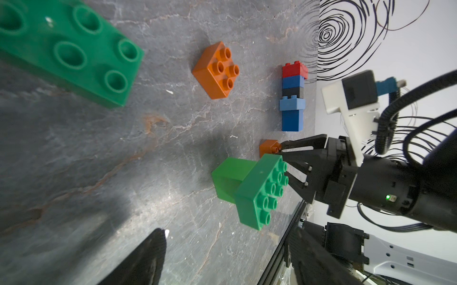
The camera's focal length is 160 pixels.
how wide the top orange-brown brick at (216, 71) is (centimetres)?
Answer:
It measures about 3.6 centimetres.
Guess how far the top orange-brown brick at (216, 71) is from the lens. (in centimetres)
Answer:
About 12.9 centimetres from the camera.
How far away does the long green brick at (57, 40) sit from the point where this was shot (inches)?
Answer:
The long green brick at (57, 40) sits about 2.4 inches away.
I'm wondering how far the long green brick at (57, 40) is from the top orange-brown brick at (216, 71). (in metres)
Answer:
Just about 0.090 metres.
